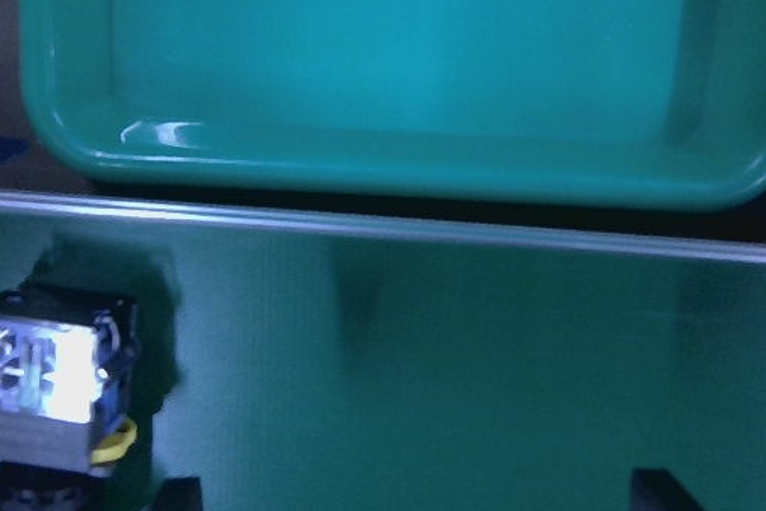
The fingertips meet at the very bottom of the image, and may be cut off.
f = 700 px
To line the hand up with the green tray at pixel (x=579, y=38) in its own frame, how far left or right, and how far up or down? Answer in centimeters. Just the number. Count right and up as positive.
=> +6.4, +11.6
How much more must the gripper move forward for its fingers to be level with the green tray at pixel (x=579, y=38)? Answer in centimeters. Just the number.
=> 9.7
